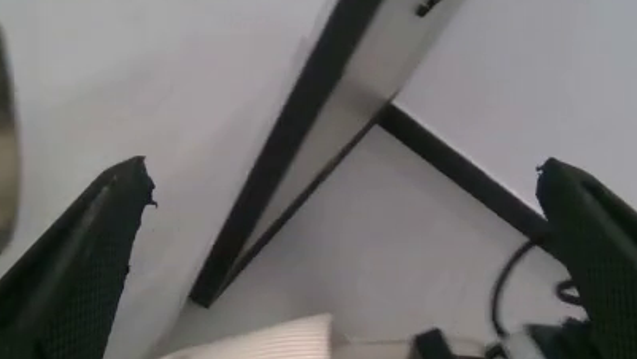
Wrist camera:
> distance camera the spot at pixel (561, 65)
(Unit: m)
roughly 1.11 m
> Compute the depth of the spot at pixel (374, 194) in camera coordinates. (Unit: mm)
roughly 1246 mm
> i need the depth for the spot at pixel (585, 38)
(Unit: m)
roughly 1.07 m
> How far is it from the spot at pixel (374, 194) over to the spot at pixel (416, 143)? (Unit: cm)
roughly 20 cm
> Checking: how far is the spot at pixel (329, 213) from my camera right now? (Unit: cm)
roughly 115 cm
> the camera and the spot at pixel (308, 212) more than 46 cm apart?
yes
